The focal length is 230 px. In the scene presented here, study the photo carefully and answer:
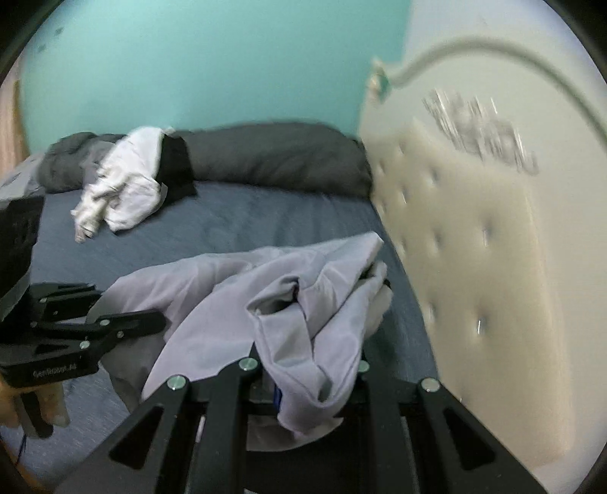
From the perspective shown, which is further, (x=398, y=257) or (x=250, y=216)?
(x=250, y=216)

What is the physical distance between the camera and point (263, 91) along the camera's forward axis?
838 mm

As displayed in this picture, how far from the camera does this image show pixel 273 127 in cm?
77.8

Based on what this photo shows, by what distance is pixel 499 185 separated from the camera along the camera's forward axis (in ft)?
0.806

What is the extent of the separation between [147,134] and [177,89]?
379mm

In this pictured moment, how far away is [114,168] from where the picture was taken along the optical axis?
2.045 ft

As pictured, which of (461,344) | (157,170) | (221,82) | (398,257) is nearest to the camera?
(461,344)

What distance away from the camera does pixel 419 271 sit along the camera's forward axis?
0.472m

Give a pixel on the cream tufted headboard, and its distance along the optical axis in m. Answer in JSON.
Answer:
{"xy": [474, 236], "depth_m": 0.306}

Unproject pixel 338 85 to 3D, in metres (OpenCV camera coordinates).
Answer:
(0.145, -0.780, 0.813)

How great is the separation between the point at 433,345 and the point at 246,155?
76.4cm

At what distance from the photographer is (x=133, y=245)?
522 mm

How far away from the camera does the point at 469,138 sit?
0.300 m

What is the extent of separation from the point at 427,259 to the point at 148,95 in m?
1.413

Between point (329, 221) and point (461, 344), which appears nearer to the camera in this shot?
point (461, 344)

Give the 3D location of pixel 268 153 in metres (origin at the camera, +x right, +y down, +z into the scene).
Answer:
(-0.124, -0.362, 0.714)

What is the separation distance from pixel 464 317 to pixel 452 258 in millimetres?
108

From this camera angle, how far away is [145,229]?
0.574m
